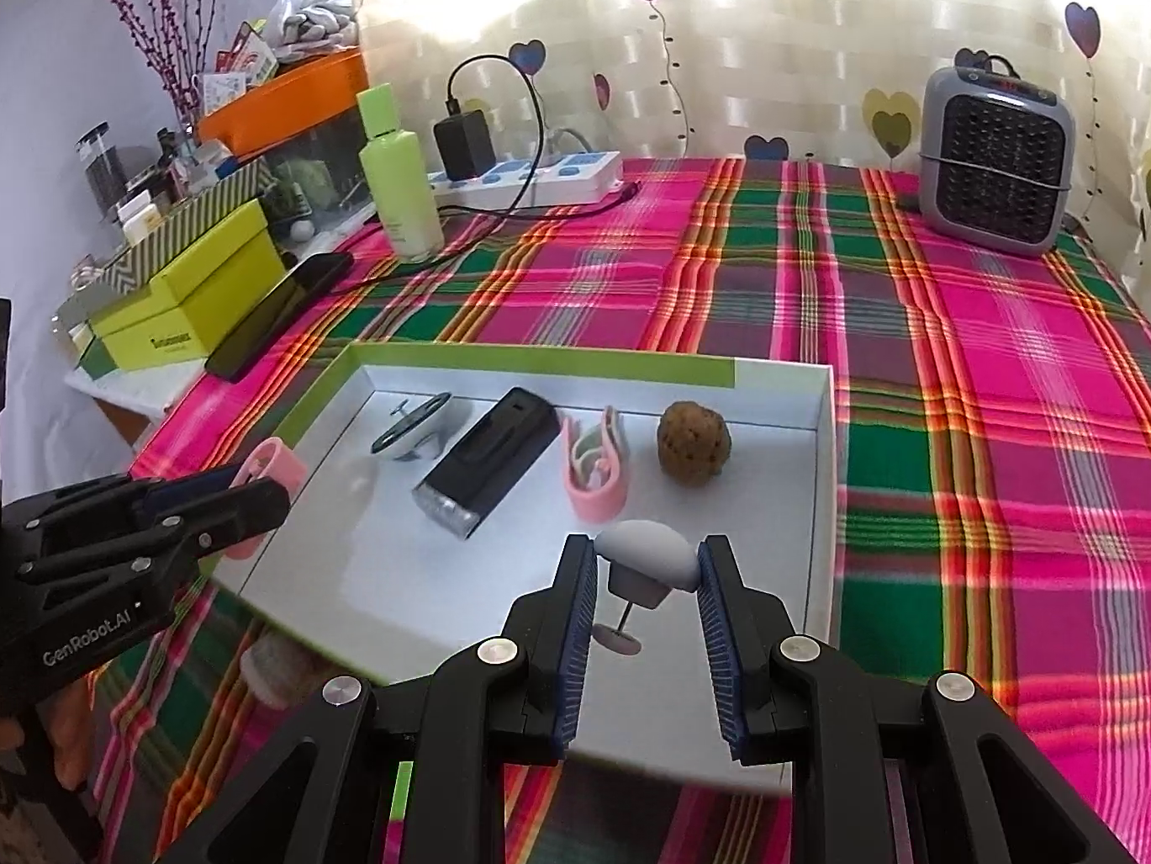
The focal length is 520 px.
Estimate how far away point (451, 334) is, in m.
0.30
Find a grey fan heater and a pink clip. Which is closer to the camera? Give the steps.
Grey fan heater: pixel (997, 140), depth ≈ 24.7 cm
Pink clip: pixel (595, 454), depth ≈ 19.6 cm
Depths: 19.6 < 24.7
Closer: pink clip
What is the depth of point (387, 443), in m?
0.21
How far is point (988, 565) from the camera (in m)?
0.15
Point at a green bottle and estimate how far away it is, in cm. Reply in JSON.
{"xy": [390, 158], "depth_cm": 32.6}
